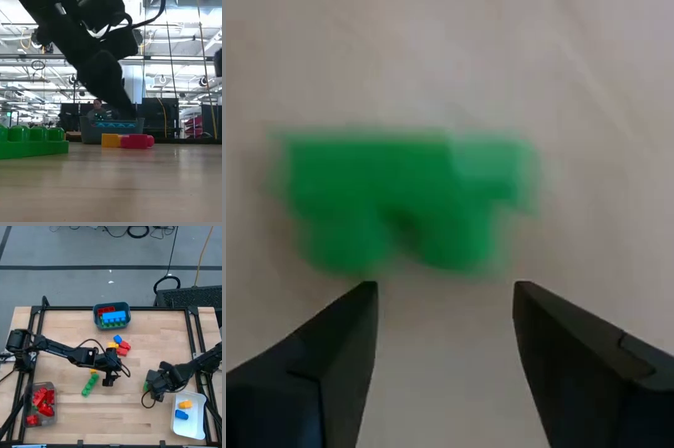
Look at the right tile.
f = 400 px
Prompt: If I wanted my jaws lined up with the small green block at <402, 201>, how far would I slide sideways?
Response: 1.2 cm to the left

